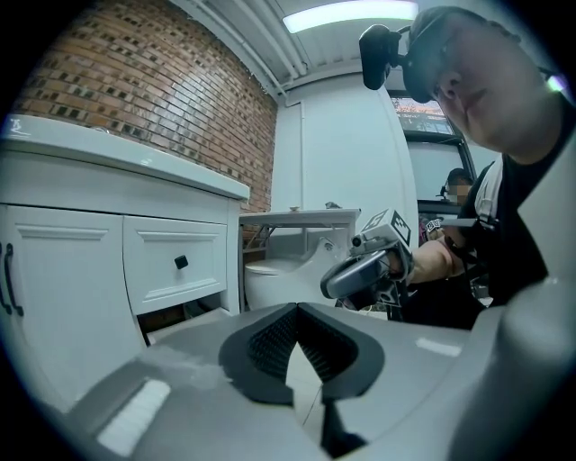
How much extra distance from the camera does the surface at (270, 194) have compared with the surface at (337, 171)? Answer in m. Digits only.
Answer:
0.32
I want to know how far the surface at (265, 143) is from the camera. Answer in m. Digits only.
Answer:
1.38
Using depth, how far is the surface at (283, 190) from the surface at (265, 143)? Answer in m. Digits only.
Answer:
0.60
What depth would a depth sensor at the camera report for the surface at (226, 279)? Answer in m. Digits only.
Answer:
0.43
Find the depth of the surface at (272, 190). Answer in m. Digits only.
Answer:
1.48
If I drew a straight line from the surface at (226, 279) to the surface at (272, 190), how long would it be? Answer in m. Digits only.
Answer:
1.23
